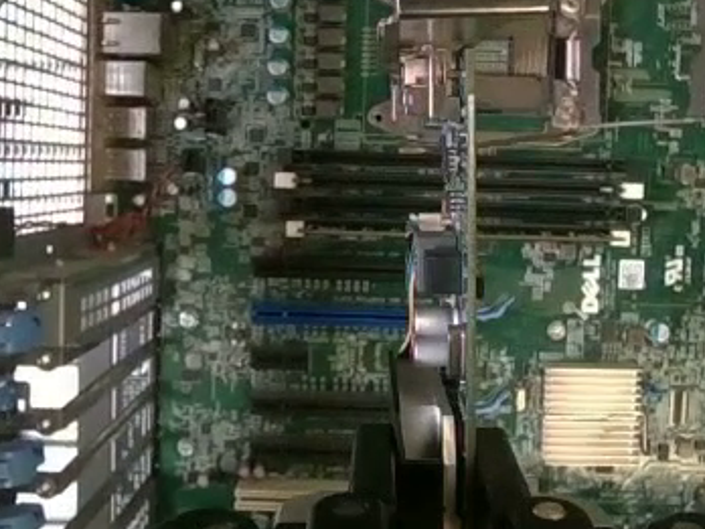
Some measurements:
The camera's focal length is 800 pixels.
i need the depth for the surface at [33, 280]
Tell me briefly.
The surface at [33, 280] sits about 249 millimeters away.

Is the distance from the camera to the surface at [154, 15] smaller than the distance from the camera to the surface at [434, 442]? Return a boolean.
False

nearer the camera? the surface at [57, 193] or the surface at [424, 457]
Tell me briefly.
The surface at [424, 457] is the nearer one.

Need depth of the surface at [317, 155] from the camera. Tell me briefly.
Roughly 344 millimeters.

how far away is the surface at [400, 477] from the camera in this shot
Tell me briefly.
Close to 134 millimeters.

